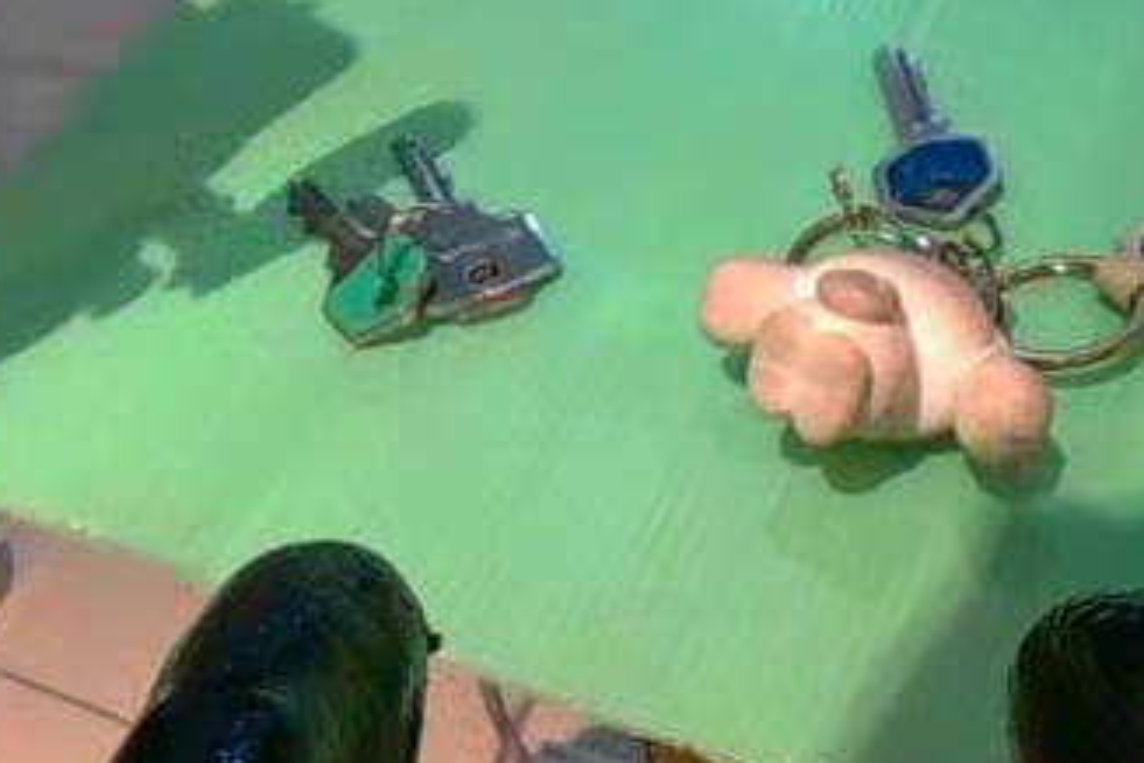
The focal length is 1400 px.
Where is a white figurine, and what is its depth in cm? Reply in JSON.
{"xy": [876, 348], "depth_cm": 18.9}
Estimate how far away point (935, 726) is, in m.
0.18
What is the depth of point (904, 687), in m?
0.18
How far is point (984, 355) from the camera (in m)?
0.19
